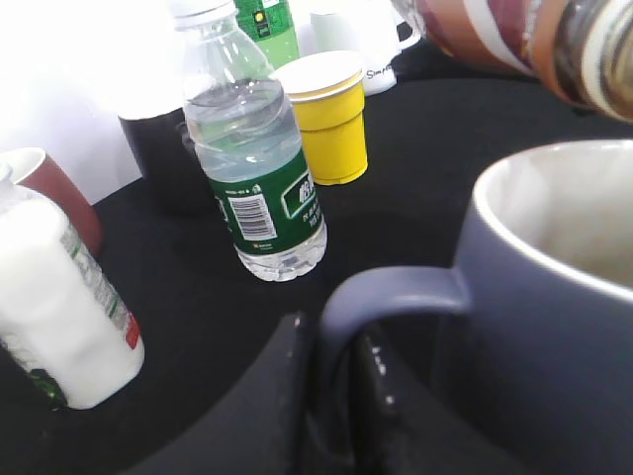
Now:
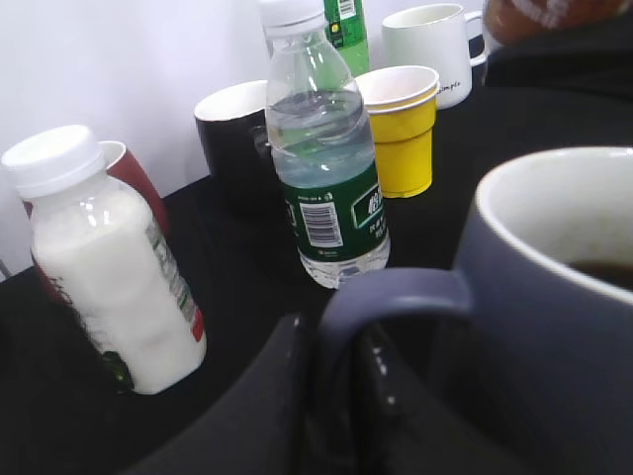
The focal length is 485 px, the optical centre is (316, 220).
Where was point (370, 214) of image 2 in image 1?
[301, 203]
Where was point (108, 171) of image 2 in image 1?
[21, 181]
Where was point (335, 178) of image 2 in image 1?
[262, 170]
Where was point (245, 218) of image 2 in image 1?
[182, 217]
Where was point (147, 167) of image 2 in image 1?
[73, 174]
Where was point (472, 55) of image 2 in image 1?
[401, 39]
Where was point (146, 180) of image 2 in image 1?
[72, 187]
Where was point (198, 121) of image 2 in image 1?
[122, 121]
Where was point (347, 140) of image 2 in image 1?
[270, 129]
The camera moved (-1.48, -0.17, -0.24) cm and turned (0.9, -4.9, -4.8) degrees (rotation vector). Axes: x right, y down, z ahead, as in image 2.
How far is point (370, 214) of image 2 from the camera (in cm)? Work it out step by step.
Match in image 1: (301, 203)
Lens distortion: small
Corrected for the turn = (301, 203) rotated by (-0.9, 4.9, 4.8) degrees = (344, 211)
Disparity in x = 344 - 370 = -26 px
Pixels from centre = 344 - 316 = 28 px
Depth = (focal length × move right - pixels from centre × move ahead) / disparity = (485 × (-1.48) - 28 × (-0.24)) / (-26) = (-717.8 - (-6.72)) / (-26) = -711.08 / (-26) = 27.3 cm
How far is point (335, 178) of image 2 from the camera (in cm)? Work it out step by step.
Match in image 1: (262, 170)
Lens distortion: small
Corrected for the turn = (262, 170) rotated by (-0.9, 4.9, 4.8) degrees = (308, 175)
Disparity in x = 308 - 335 = -27 px
Pixels from centre = 308 - 316 = -8 px
Depth = (focal length × move right - pixels from centre × move ahead) / disparity = (485 × (-1.48) - (-8) × (-0.24)) / (-27) = (-717.8 - 1.92) / (-27) = -719.72 / (-27) = 26.7 cm
